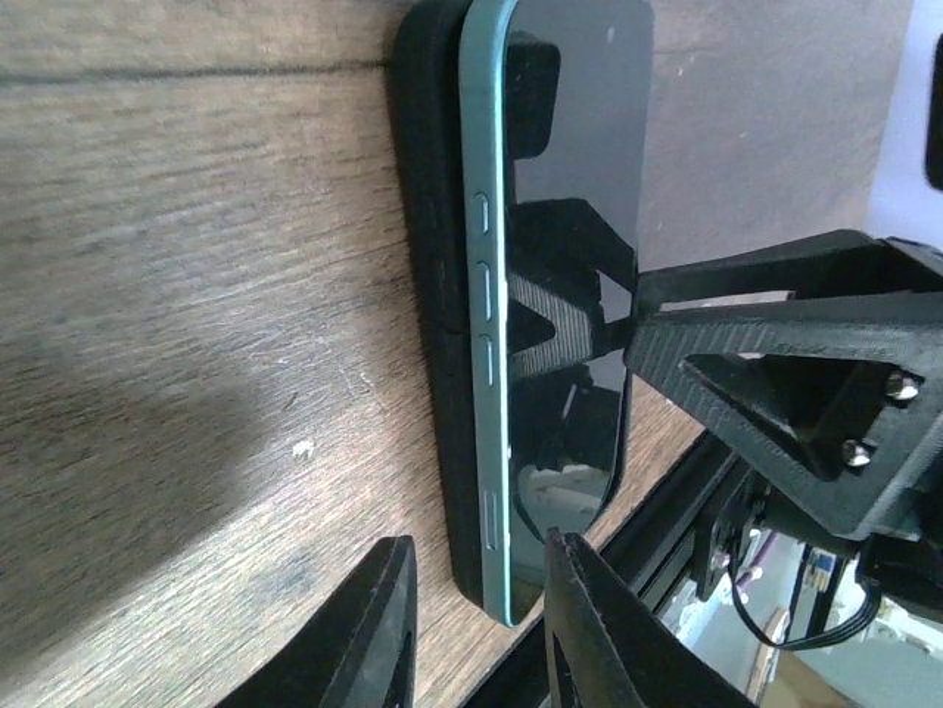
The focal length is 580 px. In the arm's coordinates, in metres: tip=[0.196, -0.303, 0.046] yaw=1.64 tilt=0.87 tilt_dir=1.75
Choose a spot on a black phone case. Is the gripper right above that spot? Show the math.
Black phone case: pixel (423, 74)
Where the gripper would land: (338, 487)
Gap right in the image ≈ 0.017 m
Gap up in the image ≈ 0.077 m
Image right, in the arm's axes = (cos(yaw), sin(yaw)) = (cos(1.64), sin(1.64)) = (-0.069, 0.998)
Image up, in the arm's axes = (-sin(yaw), cos(yaw)) = (-0.998, -0.069)
Move = gap right × image right + gap up × image up = 0.017 × (-0.069, 0.998) + 0.077 × (-0.998, -0.069) = (-0.078, 0.012) m
Target = tip + move = (0.196, -0.303) + (-0.078, 0.012) = (0.118, -0.291) m
Distance to move = √((-0.078)² + 0.012²) = 0.079 m
Lined up (within 0.02 m)? 0.079 ≥ 0.02, so no
